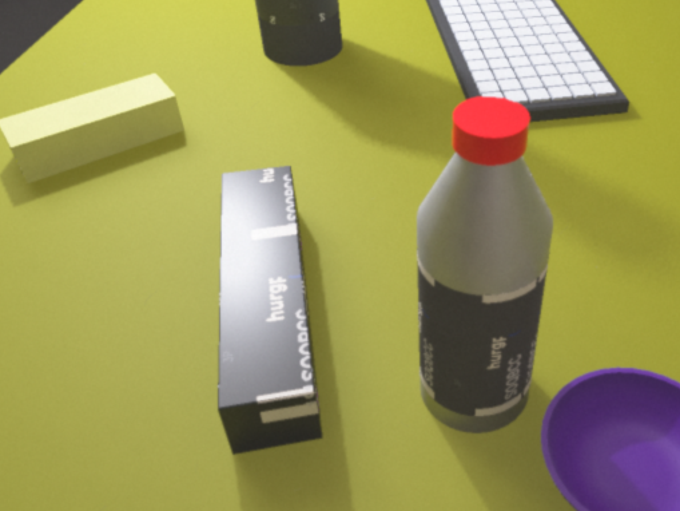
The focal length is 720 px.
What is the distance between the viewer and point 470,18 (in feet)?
2.249

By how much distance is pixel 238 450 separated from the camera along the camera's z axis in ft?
1.223

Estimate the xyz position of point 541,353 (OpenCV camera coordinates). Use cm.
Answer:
(11.5, 5.6, 40.1)

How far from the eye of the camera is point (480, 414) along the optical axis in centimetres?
35.7

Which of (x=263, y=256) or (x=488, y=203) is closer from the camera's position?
(x=488, y=203)

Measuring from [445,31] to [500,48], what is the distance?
6.5 cm

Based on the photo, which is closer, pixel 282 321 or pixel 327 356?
pixel 282 321

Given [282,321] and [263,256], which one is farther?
[263,256]

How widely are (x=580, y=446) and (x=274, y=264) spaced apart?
0.193m

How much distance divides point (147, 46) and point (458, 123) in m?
0.526

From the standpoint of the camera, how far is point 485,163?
0.889 feet

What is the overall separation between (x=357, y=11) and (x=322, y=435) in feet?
1.678

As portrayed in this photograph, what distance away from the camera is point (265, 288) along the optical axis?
40.4cm

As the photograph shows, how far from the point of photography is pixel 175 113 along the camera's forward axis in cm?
59.0

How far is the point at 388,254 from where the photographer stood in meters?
0.473

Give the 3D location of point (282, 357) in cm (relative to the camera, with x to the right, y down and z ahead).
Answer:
(-2.8, 5.1, 36.7)

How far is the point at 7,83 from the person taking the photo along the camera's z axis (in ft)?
2.230
